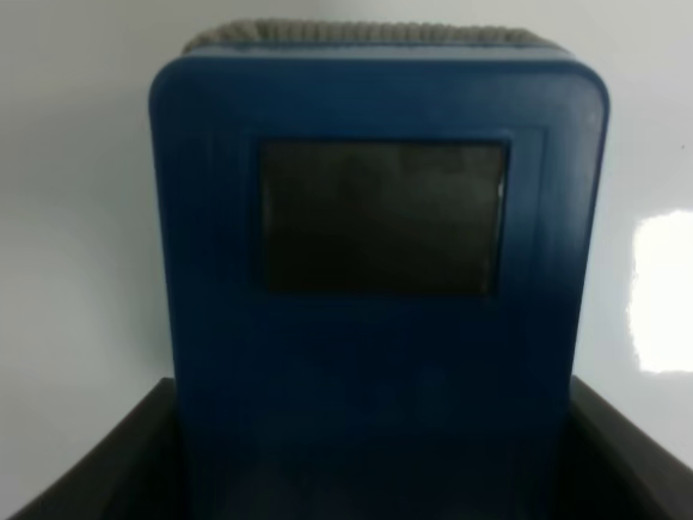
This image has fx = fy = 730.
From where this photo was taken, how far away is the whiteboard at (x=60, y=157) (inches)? 7.0 in.
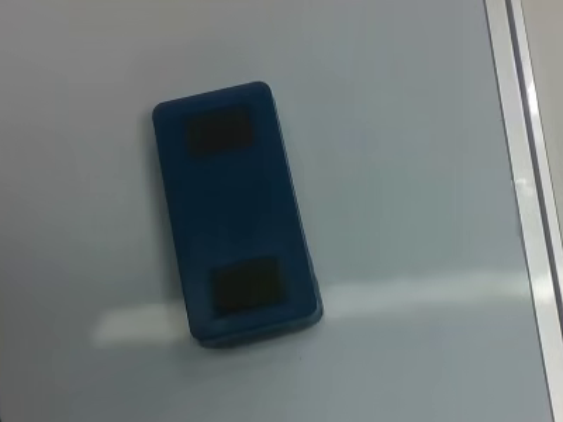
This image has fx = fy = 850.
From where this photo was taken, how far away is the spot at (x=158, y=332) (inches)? 15.1 in.
